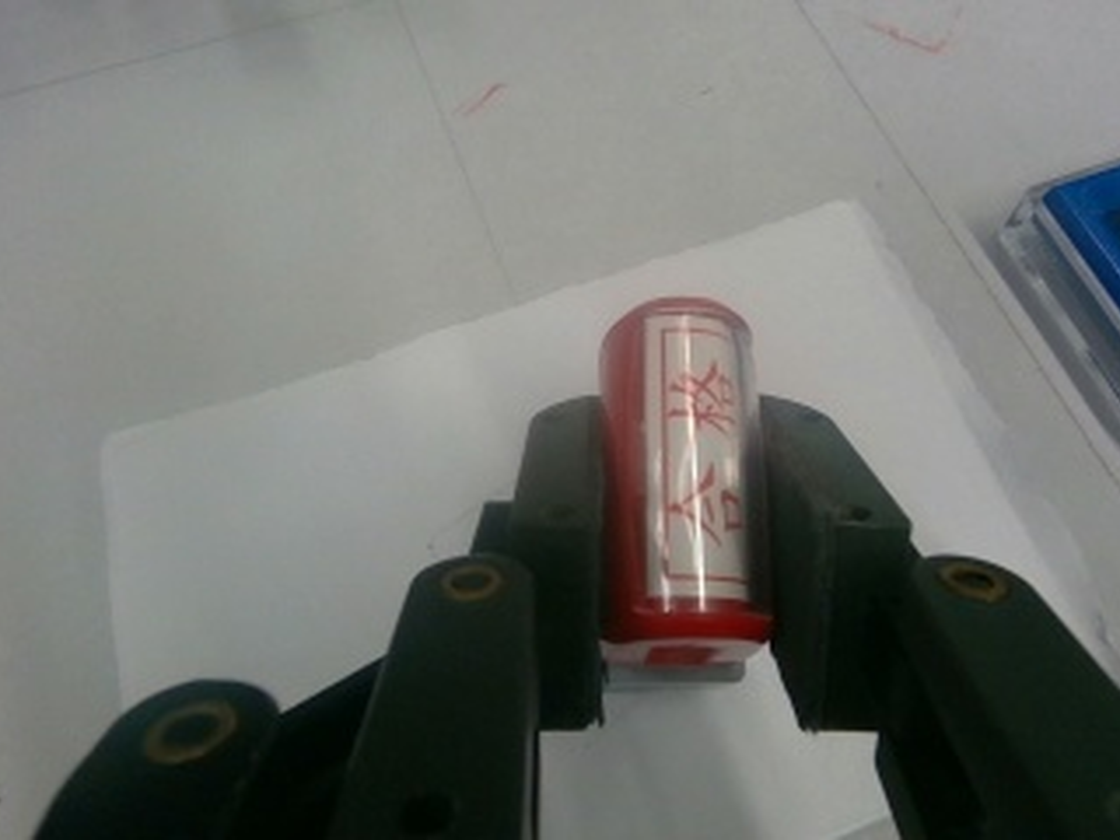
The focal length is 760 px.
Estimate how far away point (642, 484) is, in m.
0.09
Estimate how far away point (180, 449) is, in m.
0.14
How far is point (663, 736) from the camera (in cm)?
12.3
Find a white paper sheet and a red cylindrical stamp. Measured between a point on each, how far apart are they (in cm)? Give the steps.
White paper sheet: at (285, 498), depth ≈ 13.6 cm
Red cylindrical stamp: at (684, 516), depth ≈ 8.6 cm
Difference in the image plane ≈ 6.7 cm
Depth difference = 13.6 - 8.6 = 5.0 cm
Distance = √(difference in the image plane² + depth difference²) = √(6.7² + 5.0²) = 8.4 cm
